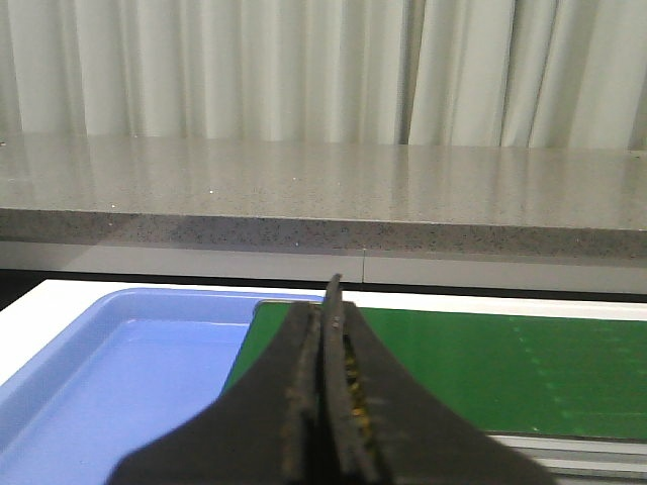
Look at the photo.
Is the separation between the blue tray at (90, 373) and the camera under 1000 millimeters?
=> yes
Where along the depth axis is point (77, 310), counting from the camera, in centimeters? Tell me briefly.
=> The depth of point (77, 310) is 56.8 centimeters.
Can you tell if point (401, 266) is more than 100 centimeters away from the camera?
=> no
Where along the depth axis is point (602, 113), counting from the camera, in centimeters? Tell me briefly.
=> The range from the camera to point (602, 113) is 117.8 centimeters.
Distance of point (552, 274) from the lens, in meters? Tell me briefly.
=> The depth of point (552, 274) is 0.618 meters.
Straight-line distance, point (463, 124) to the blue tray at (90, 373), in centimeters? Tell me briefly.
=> The distance separating point (463, 124) and the blue tray at (90, 373) is roughly 98.4 centimeters.
